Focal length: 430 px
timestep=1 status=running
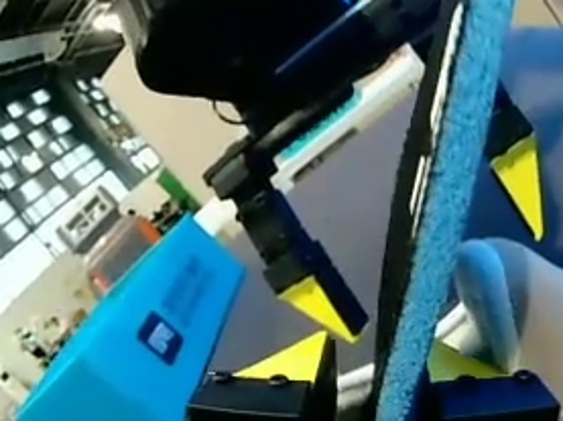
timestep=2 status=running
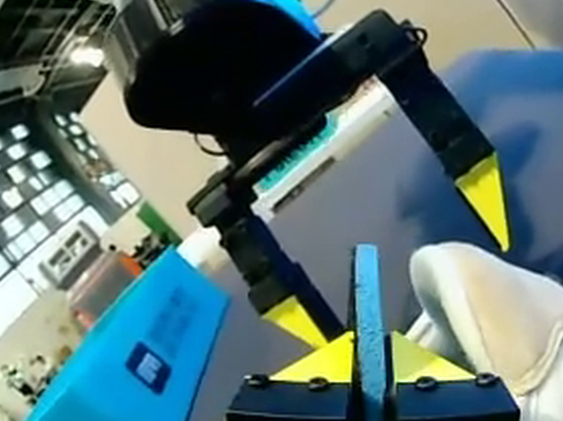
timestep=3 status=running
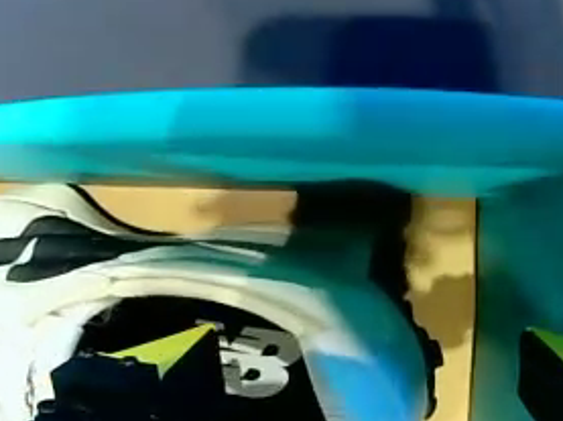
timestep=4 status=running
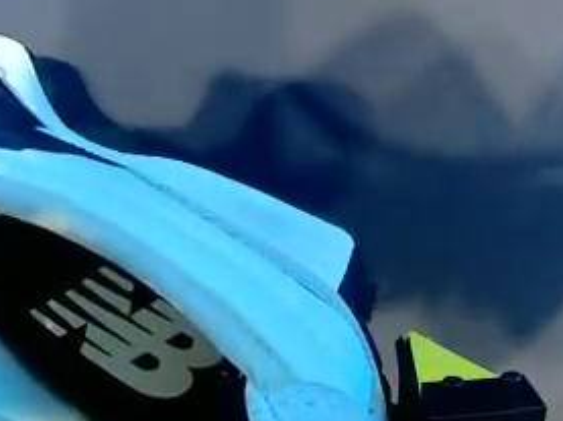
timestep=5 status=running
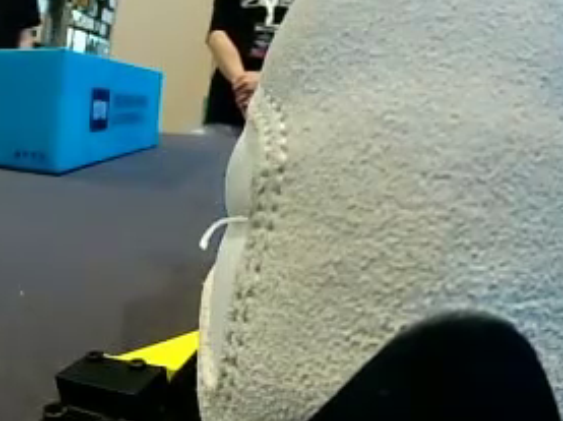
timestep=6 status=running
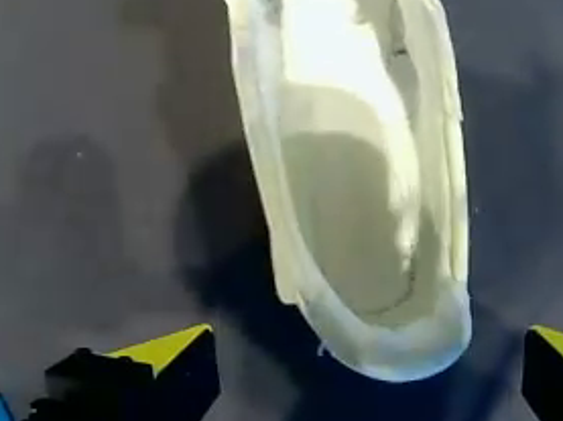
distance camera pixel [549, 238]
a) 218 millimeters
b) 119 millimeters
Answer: a
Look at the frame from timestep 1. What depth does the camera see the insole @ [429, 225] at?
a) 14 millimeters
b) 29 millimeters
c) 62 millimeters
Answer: c
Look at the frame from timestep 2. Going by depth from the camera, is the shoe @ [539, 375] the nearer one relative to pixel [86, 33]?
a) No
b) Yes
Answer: b
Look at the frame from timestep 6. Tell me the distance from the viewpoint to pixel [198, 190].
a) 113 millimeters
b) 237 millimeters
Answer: b
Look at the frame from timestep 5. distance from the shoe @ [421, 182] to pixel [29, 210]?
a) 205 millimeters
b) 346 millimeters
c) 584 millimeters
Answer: b
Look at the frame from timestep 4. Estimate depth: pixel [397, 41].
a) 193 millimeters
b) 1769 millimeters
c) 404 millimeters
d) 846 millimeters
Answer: a
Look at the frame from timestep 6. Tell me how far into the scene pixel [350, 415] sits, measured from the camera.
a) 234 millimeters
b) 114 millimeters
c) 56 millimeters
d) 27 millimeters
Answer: a
